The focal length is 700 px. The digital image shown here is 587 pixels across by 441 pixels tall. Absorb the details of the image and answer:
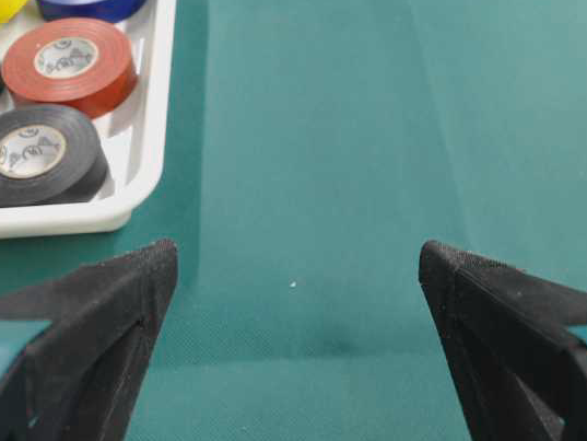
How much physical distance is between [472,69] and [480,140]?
2.36 inches

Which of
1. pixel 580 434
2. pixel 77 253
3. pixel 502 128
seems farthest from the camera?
pixel 502 128

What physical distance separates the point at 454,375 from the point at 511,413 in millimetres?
17

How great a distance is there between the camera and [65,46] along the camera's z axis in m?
0.414

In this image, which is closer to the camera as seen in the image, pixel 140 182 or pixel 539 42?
pixel 140 182

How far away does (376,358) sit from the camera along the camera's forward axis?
0.979 feet

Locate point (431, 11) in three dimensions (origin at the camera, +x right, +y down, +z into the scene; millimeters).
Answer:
(89, -135, 454)

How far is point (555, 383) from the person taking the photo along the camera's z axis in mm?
94

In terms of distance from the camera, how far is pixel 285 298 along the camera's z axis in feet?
1.046

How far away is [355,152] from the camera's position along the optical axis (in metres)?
0.377

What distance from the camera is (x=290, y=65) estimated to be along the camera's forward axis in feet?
1.393

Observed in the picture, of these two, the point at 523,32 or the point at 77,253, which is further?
the point at 523,32

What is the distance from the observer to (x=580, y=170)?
0.363 meters

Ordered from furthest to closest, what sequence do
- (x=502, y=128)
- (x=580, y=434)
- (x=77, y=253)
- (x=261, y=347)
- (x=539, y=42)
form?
(x=539, y=42) → (x=502, y=128) → (x=77, y=253) → (x=261, y=347) → (x=580, y=434)

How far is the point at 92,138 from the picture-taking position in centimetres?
36.1

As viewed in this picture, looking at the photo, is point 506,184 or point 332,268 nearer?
point 332,268

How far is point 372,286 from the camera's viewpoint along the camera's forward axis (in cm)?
32.2

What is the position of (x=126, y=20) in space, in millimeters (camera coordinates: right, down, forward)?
(-110, -131, 456)

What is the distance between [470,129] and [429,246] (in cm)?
24.3

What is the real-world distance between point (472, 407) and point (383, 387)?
0.530ft

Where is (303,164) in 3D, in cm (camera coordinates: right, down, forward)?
(0.5, -3.0, 37.2)

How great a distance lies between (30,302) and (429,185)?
0.894ft

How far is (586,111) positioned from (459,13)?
0.360ft
